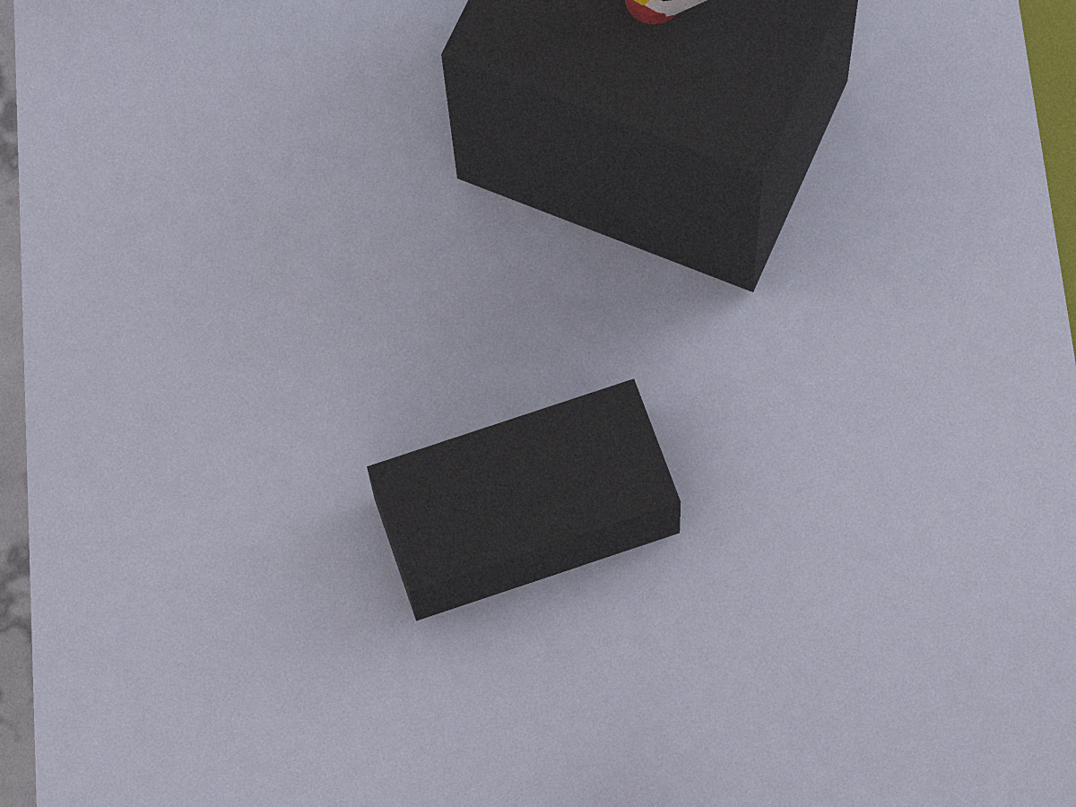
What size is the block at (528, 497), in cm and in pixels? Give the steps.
Real size ≈ 7.8 cm
Edges: (390, 544), (661, 453)
Apparent size = √((661 − 390)² + (544 − 453)²) = 286 px
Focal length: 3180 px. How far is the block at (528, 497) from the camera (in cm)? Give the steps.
Depth = focal length × real size ÷ apparent size = 3180 × 7.8 ÷ 286 = 86.7 cm
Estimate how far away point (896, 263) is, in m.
0.917
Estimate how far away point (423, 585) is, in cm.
85.9
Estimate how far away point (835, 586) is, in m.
0.883
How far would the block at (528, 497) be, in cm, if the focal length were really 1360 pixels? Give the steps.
Depth = focal length × real size ÷ apparent size = 1360 × 7.8 ÷ 286 = 37.1 cm
